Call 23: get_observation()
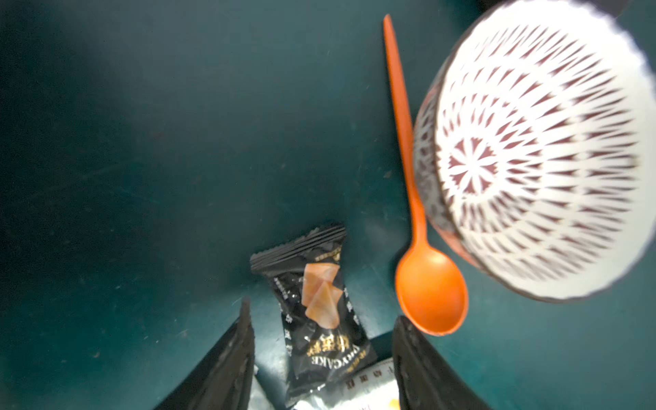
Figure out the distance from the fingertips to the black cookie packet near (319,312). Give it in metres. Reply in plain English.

The gap between the jaw tips and the black cookie packet near (319,312) is about 0.027 metres.

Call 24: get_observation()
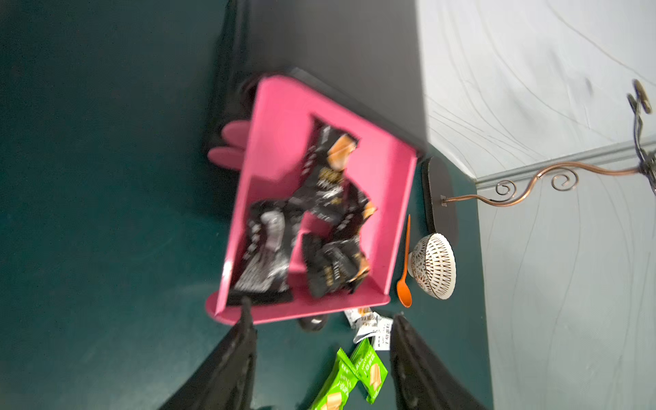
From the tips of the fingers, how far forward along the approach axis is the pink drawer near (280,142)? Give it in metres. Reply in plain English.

Counting only the direction the gripper points, the pink drawer near (280,142) is ahead of the jaw tips by 0.125 metres.

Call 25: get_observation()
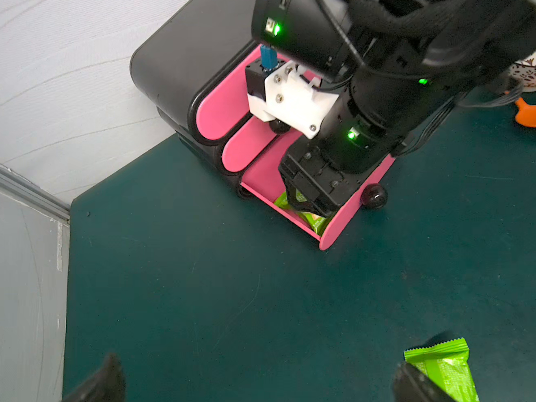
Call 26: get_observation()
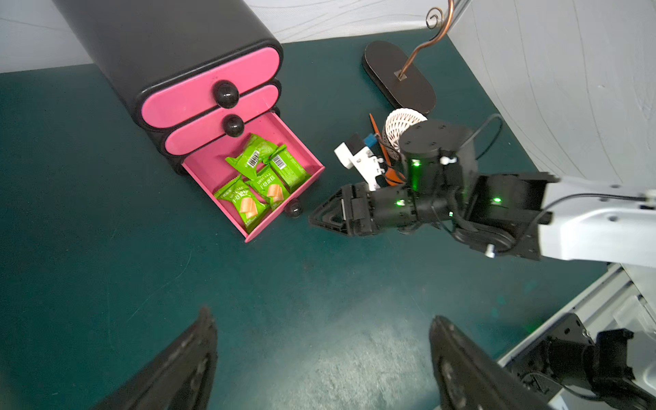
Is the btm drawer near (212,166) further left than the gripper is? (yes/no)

yes

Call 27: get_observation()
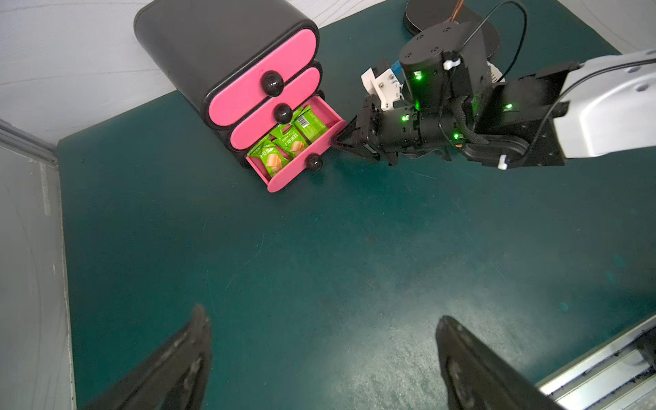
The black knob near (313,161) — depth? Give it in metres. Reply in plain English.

From the viewpoint of this photo, the black knob near (313,161) is 0.393 metres away.

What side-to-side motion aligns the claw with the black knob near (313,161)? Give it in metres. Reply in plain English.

Measured sideways from the fingers, the position of the black knob near (313,161) is 0.019 metres to the left.

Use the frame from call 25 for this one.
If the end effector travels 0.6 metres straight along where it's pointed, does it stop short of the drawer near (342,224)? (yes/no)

no

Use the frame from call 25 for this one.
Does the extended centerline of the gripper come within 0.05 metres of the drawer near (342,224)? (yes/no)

no

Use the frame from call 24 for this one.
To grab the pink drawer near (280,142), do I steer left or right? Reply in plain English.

To reach the pink drawer near (280,142), the hand has to go left.

